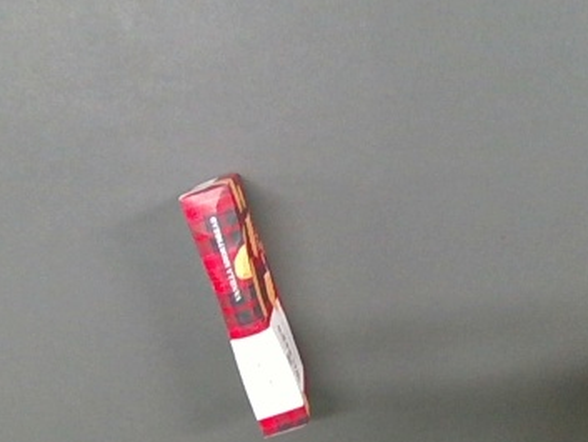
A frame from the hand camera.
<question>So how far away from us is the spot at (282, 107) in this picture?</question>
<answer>59.6 centimeters</answer>
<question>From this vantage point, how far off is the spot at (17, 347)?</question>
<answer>61.7 centimeters</answer>
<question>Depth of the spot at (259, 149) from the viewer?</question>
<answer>60.1 centimeters</answer>
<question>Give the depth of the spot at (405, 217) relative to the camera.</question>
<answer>61.3 centimeters</answer>
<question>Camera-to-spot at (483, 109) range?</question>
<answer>60.3 centimeters</answer>
